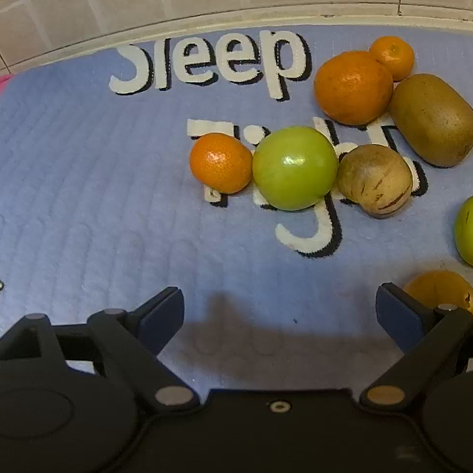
The pale round fruit near (373, 176) appears at a camera distance of 20 cm.
The green apple near (295, 162) sits 20 cm from the camera.
Side to side, the width of the pale round fruit near (373, 176) is about 5 cm.
